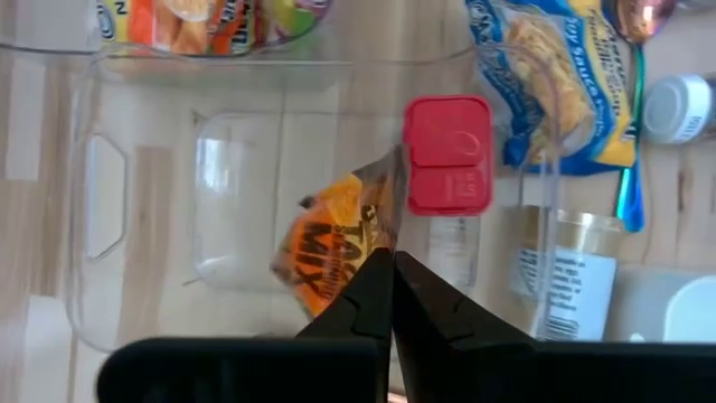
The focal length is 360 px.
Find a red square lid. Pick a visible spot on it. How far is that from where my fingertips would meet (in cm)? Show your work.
Where the fingertips would meet: pixel (393, 265), depth ≈ 10.9 cm
Red square lid: pixel (449, 127), depth ≈ 19.7 cm
Forward = object depth - fingertip depth = 19.7 - 10.9 = 8.8 cm
Right of the fingertips ≈ 3.9 cm
Down from the fingertips ≈ -6.0 cm
Total distance = √(forward² + right² + down²) = √(8.8² + 3.9² + (-6.0)²) = 11.3 cm
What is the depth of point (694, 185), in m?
0.260
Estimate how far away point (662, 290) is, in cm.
20.3
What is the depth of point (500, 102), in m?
0.237
